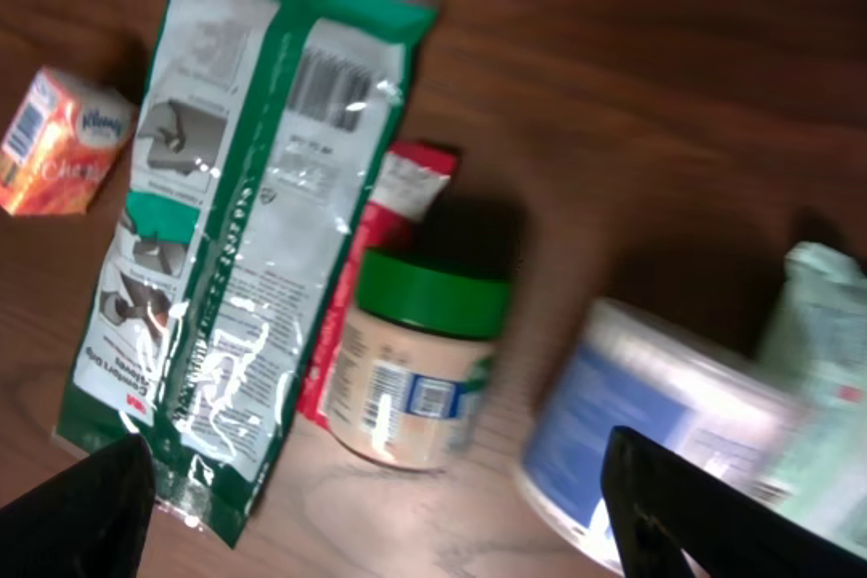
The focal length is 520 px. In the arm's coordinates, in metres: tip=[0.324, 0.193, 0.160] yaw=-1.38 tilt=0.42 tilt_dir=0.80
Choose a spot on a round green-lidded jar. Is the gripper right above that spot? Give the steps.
Round green-lidded jar: pixel (424, 323)
Spot straight below the gripper: (441, 353)
Error right in the picture: about -0.006 m
Error up in the picture: about 0.012 m
Picture right, in the arm's axes = (cos(yaw), sin(yaw)) = (cos(-1.38), sin(-1.38)) = (0.190, -0.982)
Picture up, in the arm's axes = (-sin(yaw), cos(yaw)) = (0.982, 0.190)
Move = error right * picture right + error up * picture up = -0.006 * (0.190, -0.982) + 0.012 * (0.982, 0.190) = (0.011, 0.008) m
New position = tip + move = (0.324, 0.193) + (0.011, 0.008) = (0.335, 0.201) m
Distance to move = sqrt(0.011^2 + 0.008^2) = 0.014 m
Lined up (within 0.02 m)? 0.014 < 0.02, so yes
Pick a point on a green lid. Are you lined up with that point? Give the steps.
Green lid: pixel (448, 304)
Spot straight below the gripper: (441, 353)
Error right in the picture: about 0.003 m
Error up in the picture: about 0.019 m
Picture right, in the arm's axes = (cos(yaw), sin(yaw)) = (cos(-1.38), sin(-1.38)) = (0.190, -0.982)
Picture up, in the arm's axes = (-sin(yaw), cos(yaw)) = (0.982, 0.190)
Move = error right * picture right + error up * picture up = 0.003 * (0.190, -0.982) + 0.019 * (0.982, 0.190) = (0.019, 0.001) m
New position = tip + move = (0.324, 0.193) + (0.019, 0.001) = (0.343, 0.194) m
Distance to move = sqrt(0.019^2 + 0.001^2) = 0.019 m
Lined up (within 0.02 m)? 0.019 < 0.02, so yes
